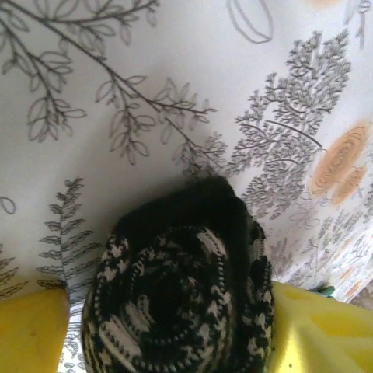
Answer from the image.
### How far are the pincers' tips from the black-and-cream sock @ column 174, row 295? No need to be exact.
2 centimetres from the fingertips.

